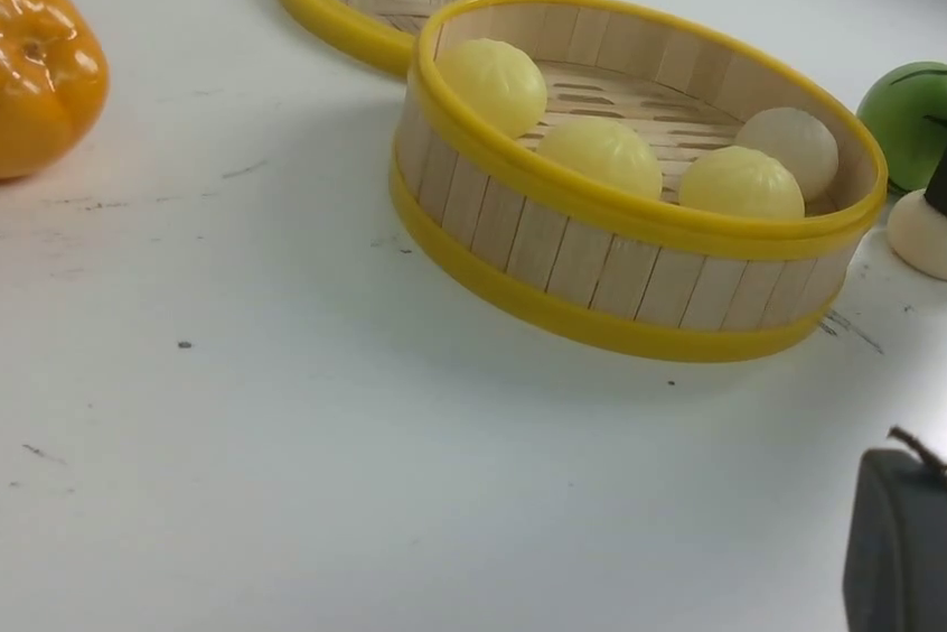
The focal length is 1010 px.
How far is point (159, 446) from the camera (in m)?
0.304
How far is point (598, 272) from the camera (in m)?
0.387
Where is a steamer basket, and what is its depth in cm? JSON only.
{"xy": [649, 277], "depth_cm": 38.6}
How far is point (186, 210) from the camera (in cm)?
39.9
